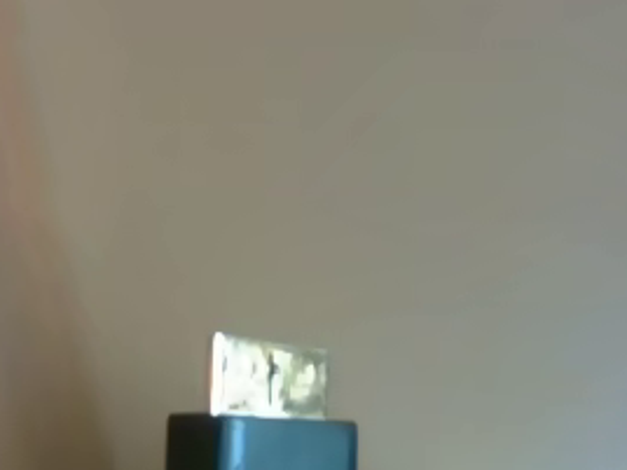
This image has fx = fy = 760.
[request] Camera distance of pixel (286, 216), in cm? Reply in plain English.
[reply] Pixel (286, 216) is at a depth of 58.6 cm.
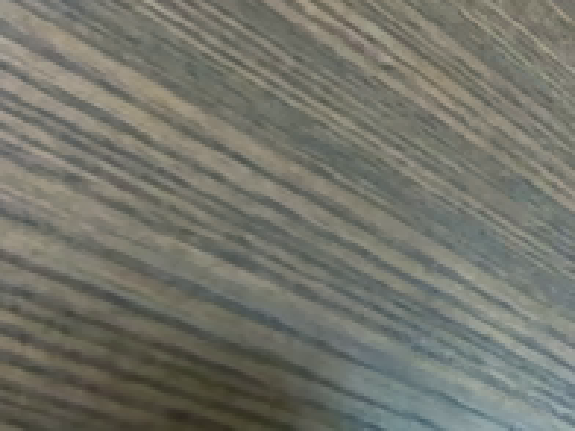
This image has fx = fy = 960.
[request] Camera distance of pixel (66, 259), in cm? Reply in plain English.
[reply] Pixel (66, 259) is at a depth of 9.6 cm.
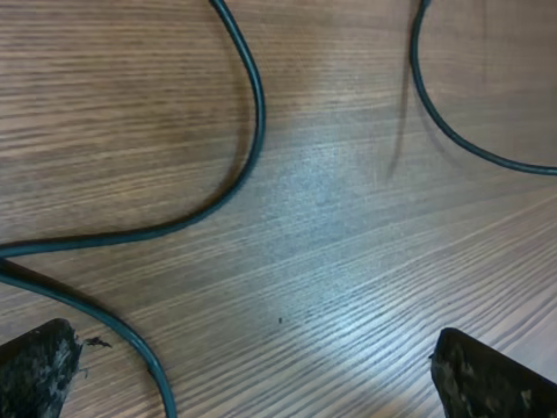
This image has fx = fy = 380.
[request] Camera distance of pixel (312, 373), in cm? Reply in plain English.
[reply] Pixel (312, 373) is at a depth of 24.6 cm.
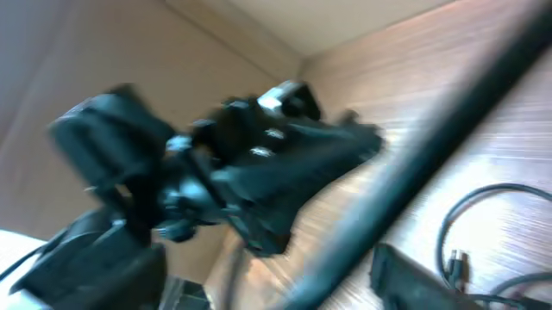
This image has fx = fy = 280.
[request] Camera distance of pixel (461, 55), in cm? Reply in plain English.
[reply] Pixel (461, 55) is at a depth of 42.5 cm.
